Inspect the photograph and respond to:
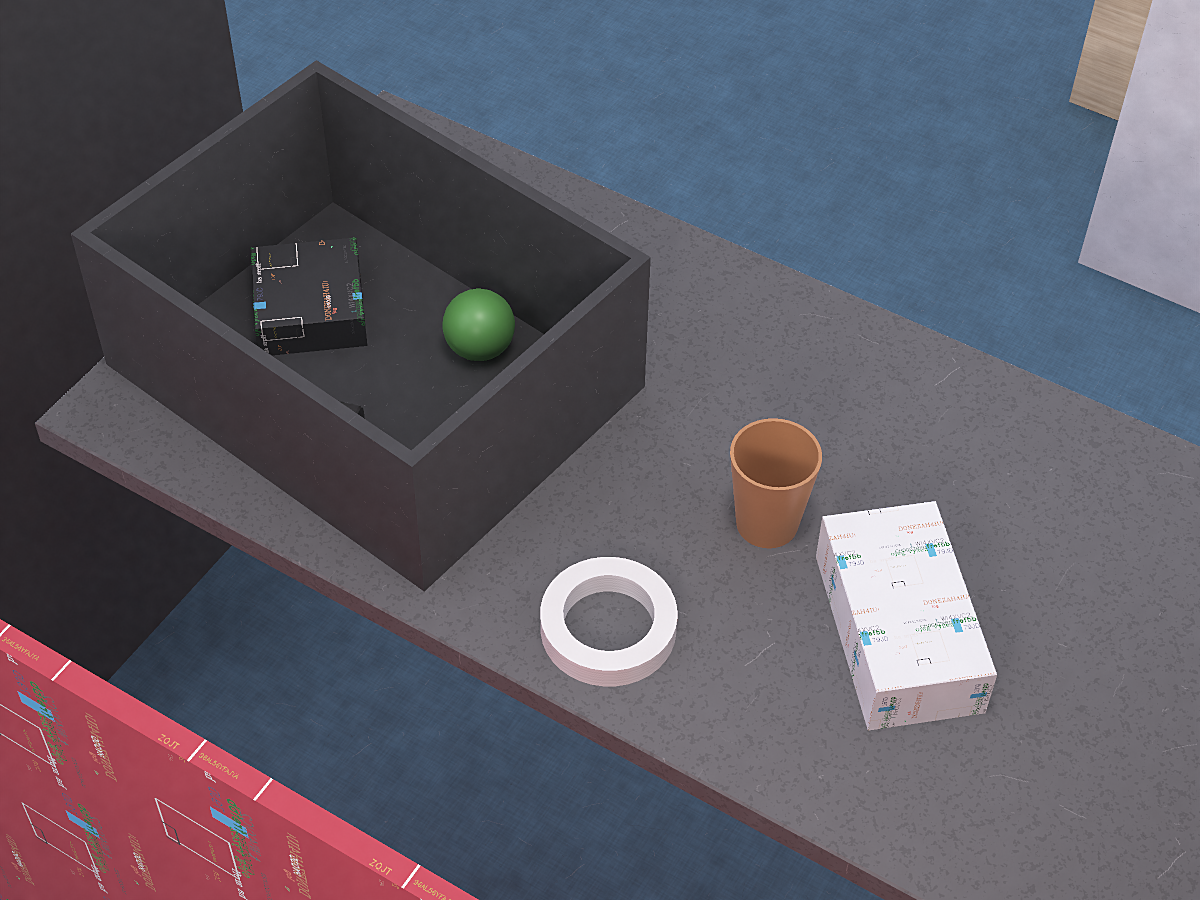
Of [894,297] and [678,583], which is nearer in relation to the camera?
[678,583]

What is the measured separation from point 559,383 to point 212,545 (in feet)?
3.590

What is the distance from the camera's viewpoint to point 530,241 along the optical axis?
1783mm

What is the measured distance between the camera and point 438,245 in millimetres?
1892

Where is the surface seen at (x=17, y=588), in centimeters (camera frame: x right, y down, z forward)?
(-67.1, 16.0, 228.3)

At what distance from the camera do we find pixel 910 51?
11.040ft

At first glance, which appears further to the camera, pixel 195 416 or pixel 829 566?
pixel 195 416

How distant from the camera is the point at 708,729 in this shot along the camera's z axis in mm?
1600

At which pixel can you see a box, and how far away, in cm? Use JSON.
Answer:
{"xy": [308, 296], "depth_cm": 183.8}

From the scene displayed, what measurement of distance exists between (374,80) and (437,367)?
5.169 ft

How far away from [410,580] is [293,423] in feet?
0.550

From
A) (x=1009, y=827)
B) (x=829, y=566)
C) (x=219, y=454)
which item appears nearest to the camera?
(x=1009, y=827)

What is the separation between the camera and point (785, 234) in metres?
3.085

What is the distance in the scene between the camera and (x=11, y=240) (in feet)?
6.578

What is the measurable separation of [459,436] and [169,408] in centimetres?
35.5

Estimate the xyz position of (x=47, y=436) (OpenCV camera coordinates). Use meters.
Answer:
(-0.502, -0.012, 1.801)

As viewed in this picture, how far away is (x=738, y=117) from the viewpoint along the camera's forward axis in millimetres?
3254

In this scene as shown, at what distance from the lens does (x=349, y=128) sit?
1.867 m
